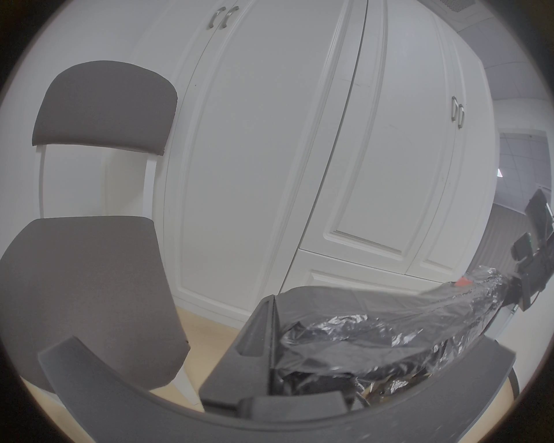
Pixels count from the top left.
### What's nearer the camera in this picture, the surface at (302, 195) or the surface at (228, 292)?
Closer: the surface at (302, 195)

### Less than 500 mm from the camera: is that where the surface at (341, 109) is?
Yes

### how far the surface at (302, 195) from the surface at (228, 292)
Approximately 379 mm.

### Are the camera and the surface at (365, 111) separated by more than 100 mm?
Yes

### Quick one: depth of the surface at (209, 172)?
About 339 mm.

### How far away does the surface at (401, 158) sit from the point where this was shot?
The depth is 296 mm.

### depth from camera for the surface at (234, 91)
Looks like 275 mm.

